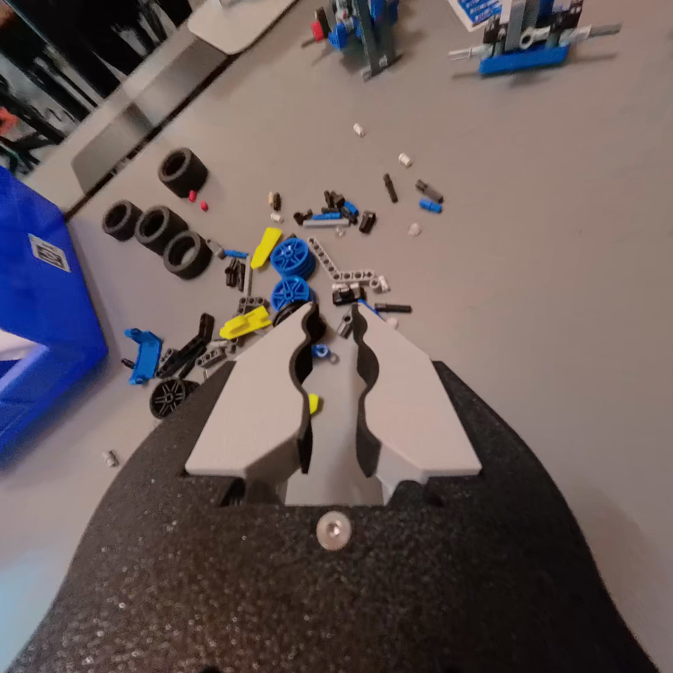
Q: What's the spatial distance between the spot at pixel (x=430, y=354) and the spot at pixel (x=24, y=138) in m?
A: ~2.979 m
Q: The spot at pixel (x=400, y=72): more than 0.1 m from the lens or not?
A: yes
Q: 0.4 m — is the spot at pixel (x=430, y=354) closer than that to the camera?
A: yes
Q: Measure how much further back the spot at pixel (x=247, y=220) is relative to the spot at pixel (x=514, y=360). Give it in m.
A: ~0.099 m
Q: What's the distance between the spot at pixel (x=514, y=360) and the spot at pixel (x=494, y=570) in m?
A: ~0.138 m
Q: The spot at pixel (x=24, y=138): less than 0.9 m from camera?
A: no
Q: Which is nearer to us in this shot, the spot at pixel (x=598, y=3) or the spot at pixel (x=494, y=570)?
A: the spot at pixel (x=494, y=570)
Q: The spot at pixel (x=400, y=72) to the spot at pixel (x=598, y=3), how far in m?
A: ~0.141 m
